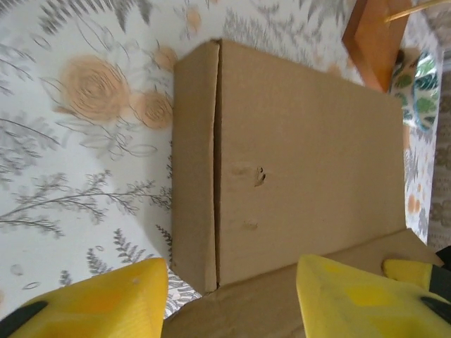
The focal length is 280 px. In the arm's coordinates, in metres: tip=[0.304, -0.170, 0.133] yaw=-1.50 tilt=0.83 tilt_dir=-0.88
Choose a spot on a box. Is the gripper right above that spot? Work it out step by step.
Box: pixel (303, 141)
Spot straight below the gripper: (115, 222)
Gap right in the picture ≈ 0.122 m
Gap up in the picture ≈ 0.055 m
Picture right, in the arm's axes = (cos(yaw), sin(yaw)) = (cos(-1.50), sin(-1.50)) = (0.071, -0.997)
Picture up, in the arm's axes = (-sin(yaw), cos(yaw)) = (0.997, 0.071)
Move = gap right × picture right + gap up × picture up = 0.122 × (0.071, -0.997) + 0.055 × (0.997, 0.071) = (0.063, -0.118) m
Target = tip + move = (0.304, -0.170) + (0.063, -0.118) = (0.367, -0.288) m
Length of the move = √(0.063² + (-0.118)²) = 0.134 m
Lined up (within 0.02 m)? 0.134 ≥ 0.02, so no
